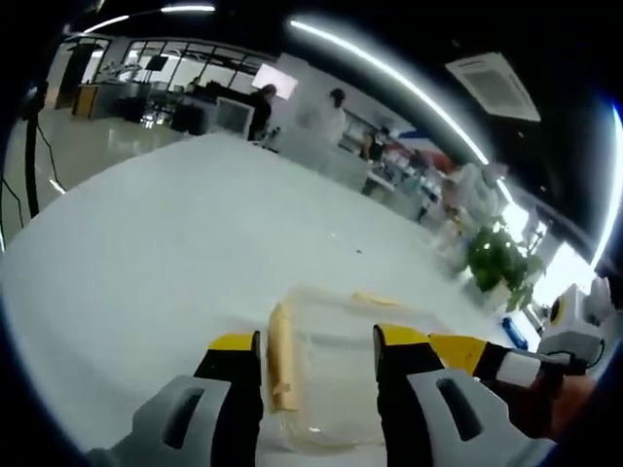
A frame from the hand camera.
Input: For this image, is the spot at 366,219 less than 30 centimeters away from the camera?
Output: no
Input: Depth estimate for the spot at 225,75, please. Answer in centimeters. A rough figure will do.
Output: 359
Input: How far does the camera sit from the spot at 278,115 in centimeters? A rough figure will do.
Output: 384
